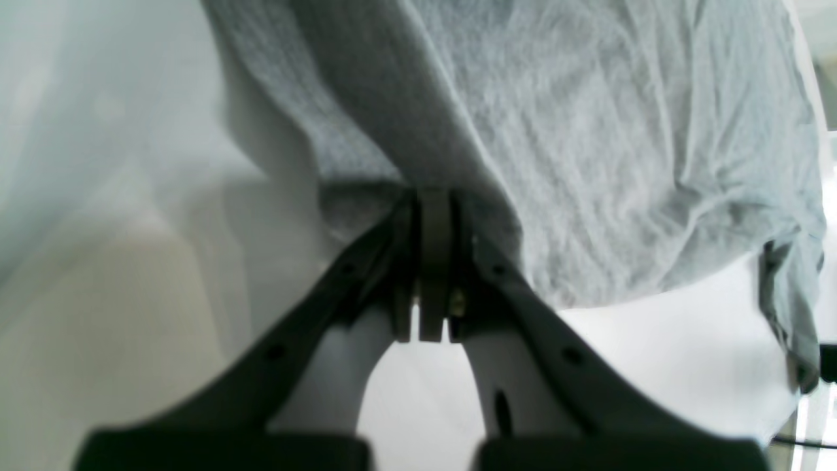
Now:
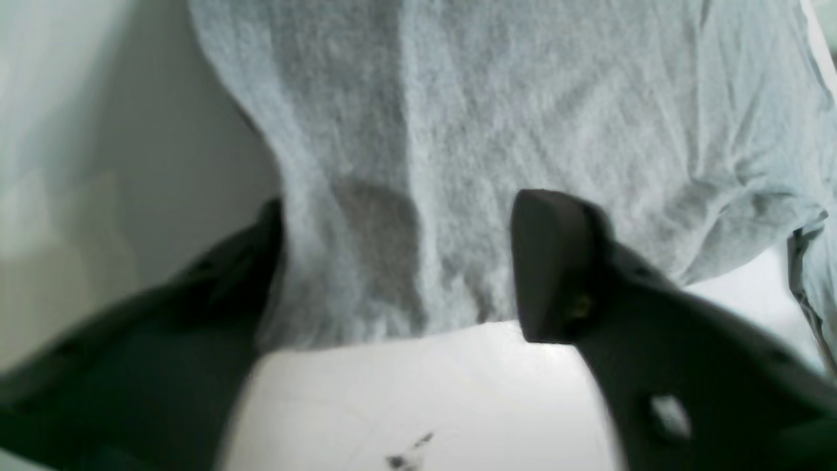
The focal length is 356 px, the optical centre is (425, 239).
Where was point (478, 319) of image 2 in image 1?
hidden
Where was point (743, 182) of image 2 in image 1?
[724, 190]
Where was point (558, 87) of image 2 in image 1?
[555, 69]
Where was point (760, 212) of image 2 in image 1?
[736, 221]
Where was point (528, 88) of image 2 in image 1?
[523, 66]
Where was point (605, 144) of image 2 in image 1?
[598, 138]
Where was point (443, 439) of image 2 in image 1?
out of view
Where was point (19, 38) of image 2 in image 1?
out of view
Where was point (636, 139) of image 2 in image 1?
[628, 135]
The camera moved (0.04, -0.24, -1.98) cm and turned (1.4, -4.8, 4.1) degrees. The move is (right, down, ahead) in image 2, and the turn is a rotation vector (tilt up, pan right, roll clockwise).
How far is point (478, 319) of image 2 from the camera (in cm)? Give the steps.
Same point in image 1: hidden, so can't triangulate
Depth ~ 14.6 cm
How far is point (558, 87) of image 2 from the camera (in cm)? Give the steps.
Same point in image 1: (555, 69)
Lens distortion: small
Corrected for the turn = (555, 69) rotated by (-1.4, 4.8, -4.1) degrees = (575, 64)
Disparity in y = 64 - 87 = -23 px
Pixels from centre = 64 - 239 = -175 px
Depth = (focal length * move down - pixels from centre * move ahead) / disparity = (356 * (-0.24) - (-175) * (-1.98)) / (-23) = (-85.44 - 346.5) / (-23) = -431.94 / (-23) = 18.8 cm
